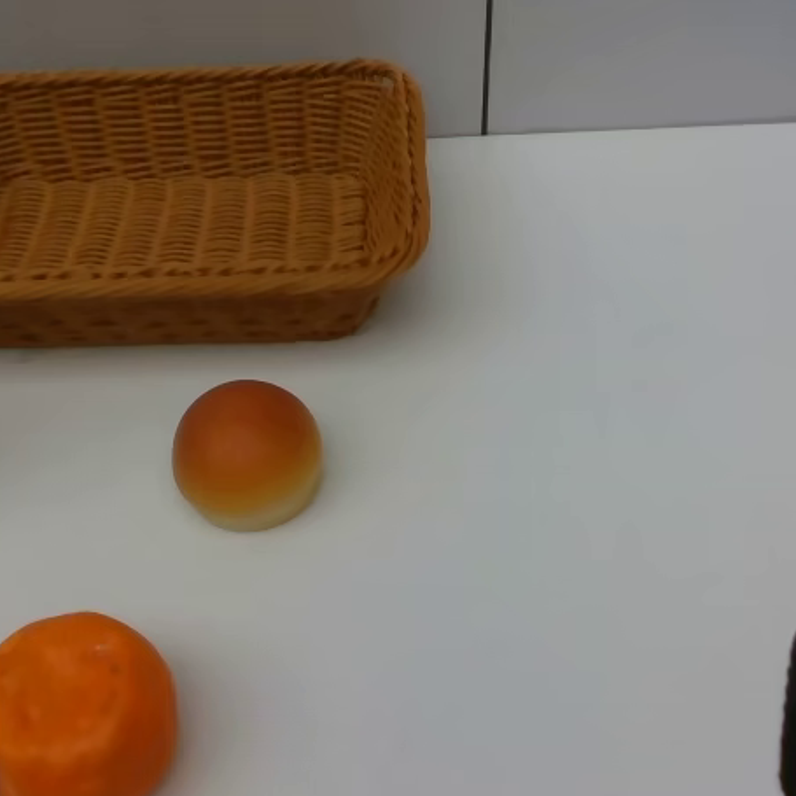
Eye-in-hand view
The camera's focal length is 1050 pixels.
Give the distance from the end effector fingertips to the orange at 81,716. Answer in millimetres. 268
